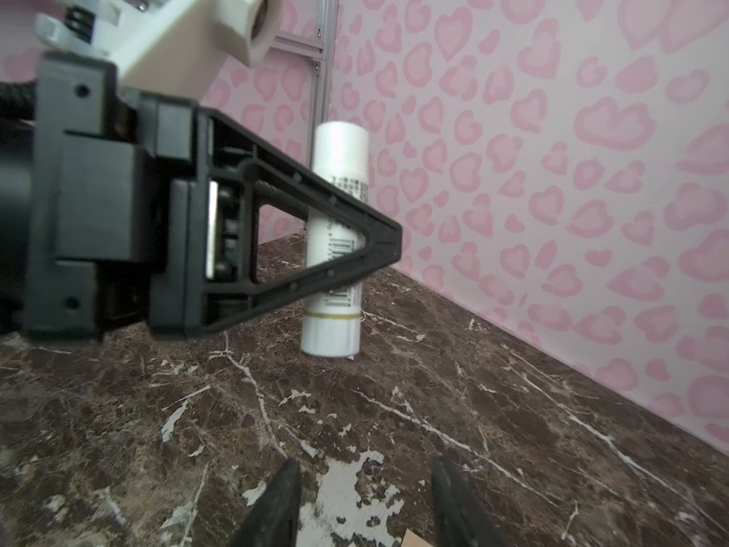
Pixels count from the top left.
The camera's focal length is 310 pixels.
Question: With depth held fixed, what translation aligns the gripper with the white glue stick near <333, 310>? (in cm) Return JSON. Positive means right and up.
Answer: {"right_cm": -1.2, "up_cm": 2.0}

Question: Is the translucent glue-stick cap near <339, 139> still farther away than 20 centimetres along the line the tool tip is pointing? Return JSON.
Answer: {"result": false}

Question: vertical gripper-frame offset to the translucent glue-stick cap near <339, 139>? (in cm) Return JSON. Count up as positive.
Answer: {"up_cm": 7.7}

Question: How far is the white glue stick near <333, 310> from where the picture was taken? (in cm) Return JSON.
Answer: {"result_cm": 12.3}

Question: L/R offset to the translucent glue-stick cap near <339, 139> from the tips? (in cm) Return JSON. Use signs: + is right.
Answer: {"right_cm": -0.9}

